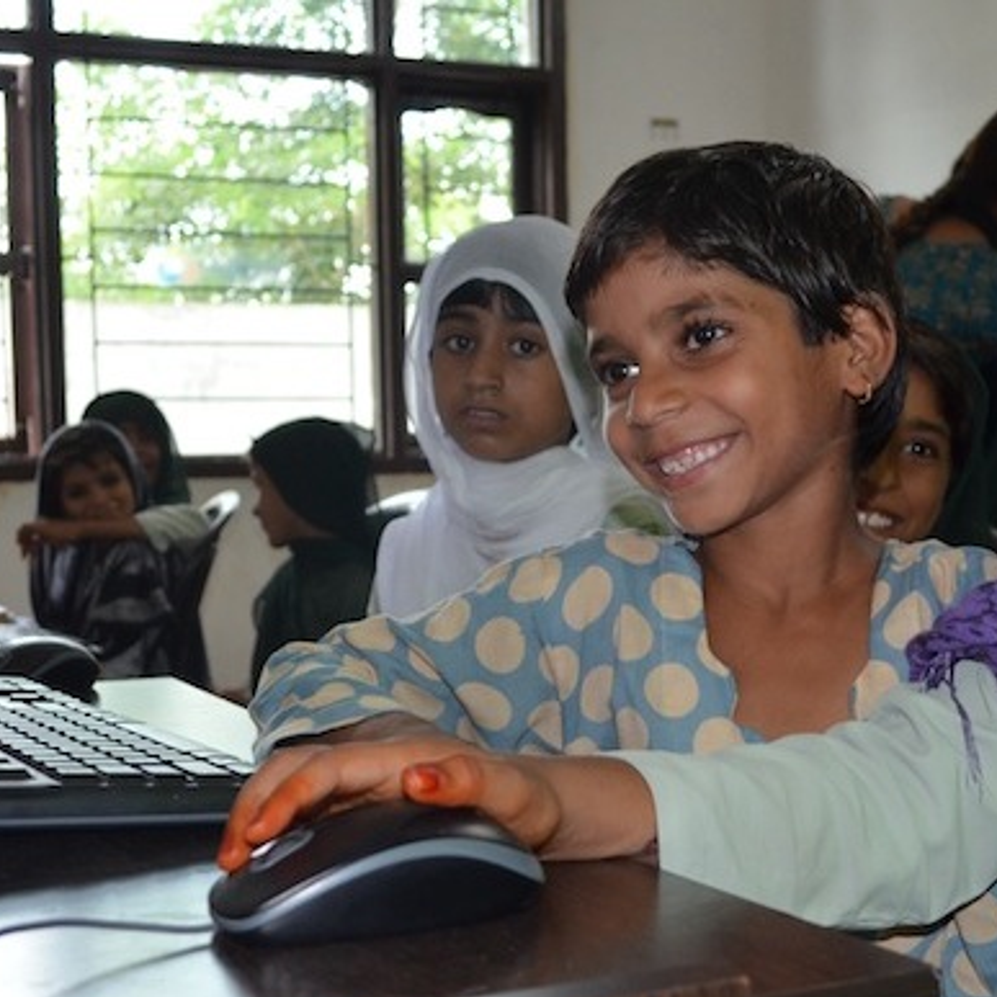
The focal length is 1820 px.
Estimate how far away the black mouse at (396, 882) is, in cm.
66.6
